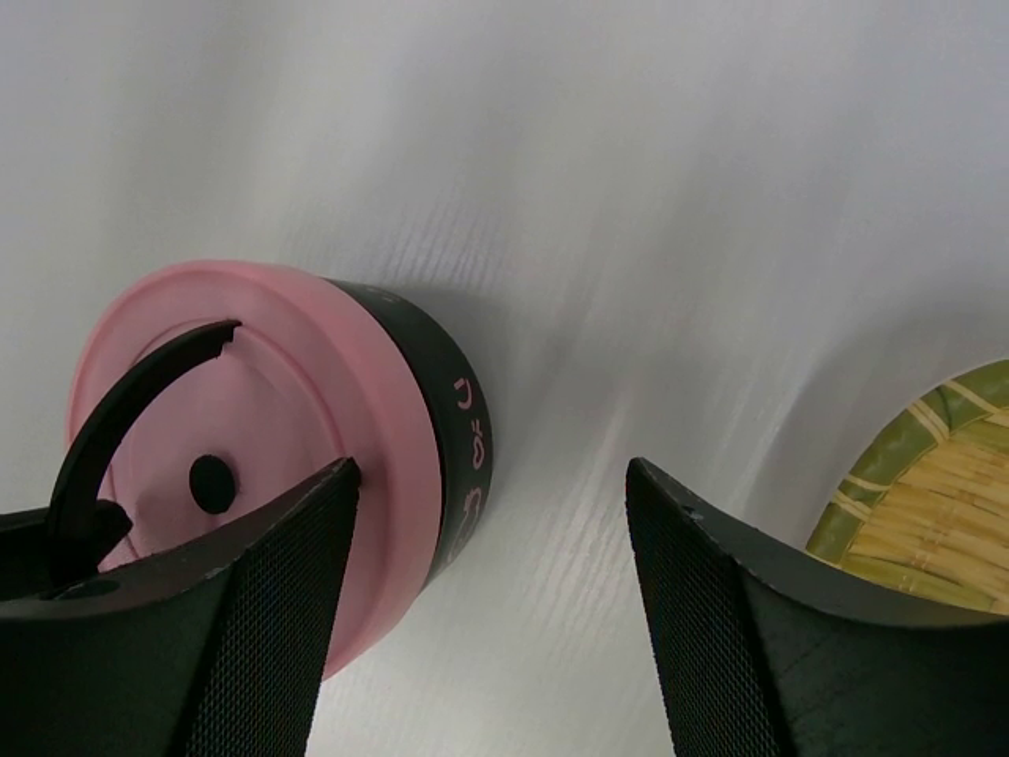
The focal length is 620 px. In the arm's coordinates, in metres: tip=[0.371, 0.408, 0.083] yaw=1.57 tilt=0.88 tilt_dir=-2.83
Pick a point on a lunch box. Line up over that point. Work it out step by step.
Lunch box: pixel (459, 423)
Where the gripper would land: (556, 435)
Error right in the picture ≈ -0.021 m
Error up in the picture ≈ 0.007 m
Picture right, in the arm's axes = (cos(yaw), sin(yaw)) = (cos(1.57), sin(1.57)) = (0.001, 1.000)
Picture up, in the arm's axes = (-sin(yaw), cos(yaw)) = (-1.000, 0.001)
Move = error right · picture right + error up · picture up = -0.021 · (0.001, 1.000) + 0.007 · (-1.000, 0.001) = (-0.007, -0.021) m
Target = tip + move = (0.371, 0.408) + (-0.007, -0.021) = (0.364, 0.387) m
Distance to move = √((-0.007)² + (-0.021)²) = 0.022 m
Lined up before moving (within 0.02 m)? 0.022 ≥ 0.02, so no
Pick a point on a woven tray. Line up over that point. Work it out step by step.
Woven tray: pixel (930, 472)
Where the gripper would land: (556, 435)
Error right in the picture ≈ 0.102 m
Error up in the picture ≈ 0.000 m
Picture right, in the arm's axes = (cos(yaw), sin(yaw)) = (cos(1.57), sin(1.57)) = (0.001, 1.000)
Picture up, in the arm's axes = (-sin(yaw), cos(yaw)) = (-1.000, 0.001)
Move = error right · picture right + error up · picture up = 0.102 · (0.001, 1.000) + 0.000 · (-1.000, 0.001) = (0.000, 0.102) m
Target = tip + move = (0.371, 0.408) + (0.000, 0.102) = (0.371, 0.510) m
Distance to move = √(0.000² + 0.102²) = 0.102 m
Lined up before moving (within 0.02 m)? 0.102 ≥ 0.02, so no
